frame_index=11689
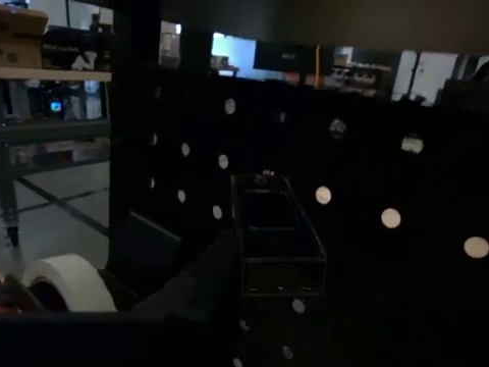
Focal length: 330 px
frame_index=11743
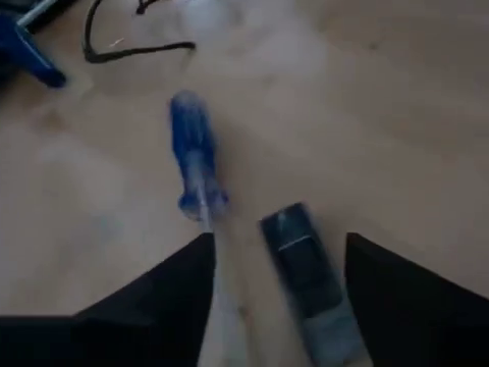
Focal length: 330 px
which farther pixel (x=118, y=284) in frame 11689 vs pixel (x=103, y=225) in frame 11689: Pixel (x=103, y=225) in frame 11689.
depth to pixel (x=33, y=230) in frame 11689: 83.5 inches.
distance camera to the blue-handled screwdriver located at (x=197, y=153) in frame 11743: 7.3 inches.
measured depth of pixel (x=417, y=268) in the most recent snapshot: 2.9 inches.
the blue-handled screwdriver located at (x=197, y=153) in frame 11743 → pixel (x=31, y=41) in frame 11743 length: 11.6 inches.
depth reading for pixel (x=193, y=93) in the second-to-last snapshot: 7.9 inches.
